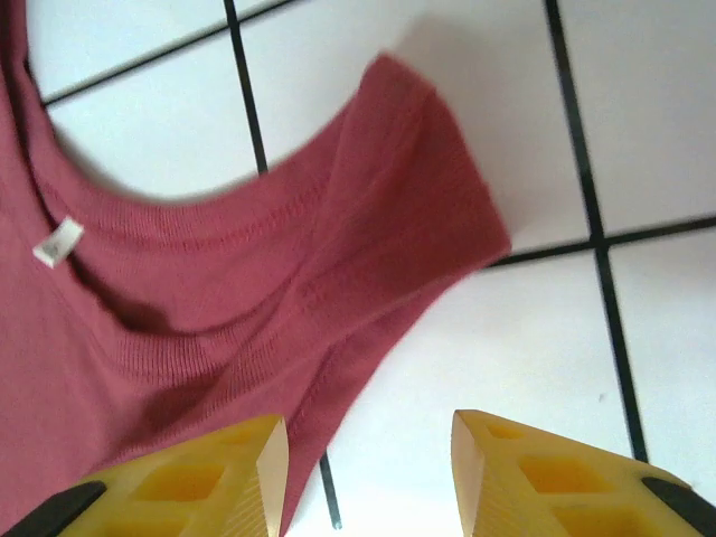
Prompt: Which of the surface at (271, 492) and the surface at (171, 181) is at the greater distance from the camera?
Response: the surface at (171, 181)

Prompt: Roughly how far is the surface at (63, 497) from the surface at (609, 460) in the actual scene? I need it in centimetres.
Response: about 8.0 cm

Prompt: Depth of the surface at (356, 375) from the viewer? I need it in centimetres.
Response: about 14.8 cm

Prompt: The surface at (614, 107) is how far from the camera? I need it in centimetres.
Response: about 12.2 cm

Prompt: Can you tell if the surface at (216, 87) is closer to the camera than the surface at (63, 497)?
Response: no

Prompt: From the surface at (216, 87), how far is the surface at (171, 181)? I need it in centimetres.
Response: about 3.9 cm

Prompt: Report the depth value at the surface at (609, 460). I need it in centimetres.
Response: about 6.7 cm

